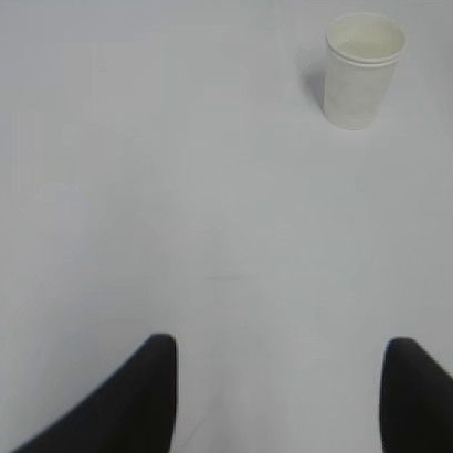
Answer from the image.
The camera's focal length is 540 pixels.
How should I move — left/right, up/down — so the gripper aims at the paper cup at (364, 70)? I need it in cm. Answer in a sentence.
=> It needs 7.0cm right and 2.5cm up.
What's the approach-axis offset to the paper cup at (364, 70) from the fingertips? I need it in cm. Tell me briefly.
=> Around 36.9cm to go.
